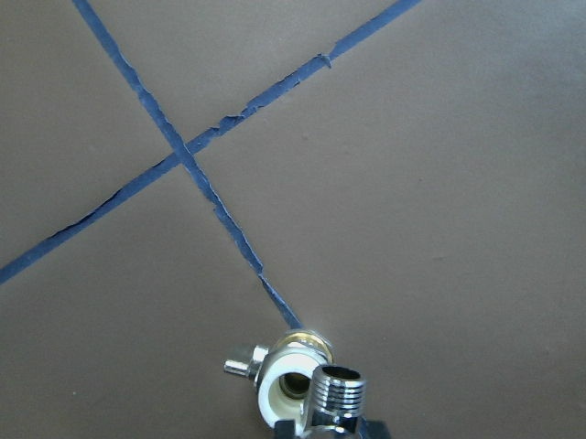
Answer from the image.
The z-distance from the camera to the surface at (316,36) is 0.318 meters.
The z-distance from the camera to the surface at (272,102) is 0.314 meters.
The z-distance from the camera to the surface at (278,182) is 0.307 meters.
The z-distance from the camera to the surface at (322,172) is 0.306 meters.
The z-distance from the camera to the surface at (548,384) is 0.281 meters.
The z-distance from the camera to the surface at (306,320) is 0.296 meters.
